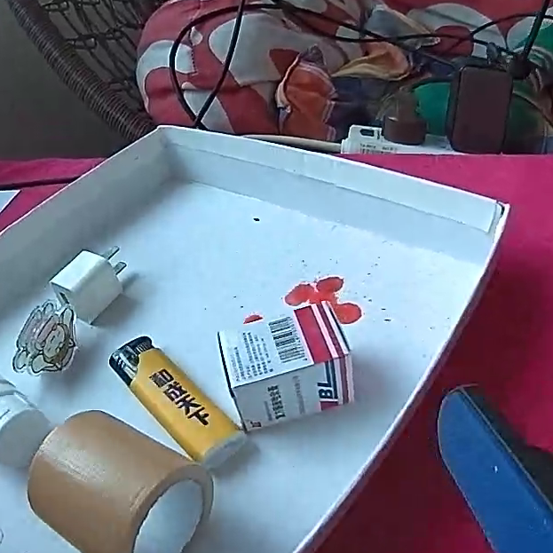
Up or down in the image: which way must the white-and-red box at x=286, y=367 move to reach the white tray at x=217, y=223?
up
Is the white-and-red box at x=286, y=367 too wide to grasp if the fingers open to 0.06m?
nope
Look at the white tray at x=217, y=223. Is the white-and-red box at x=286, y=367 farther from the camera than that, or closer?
closer
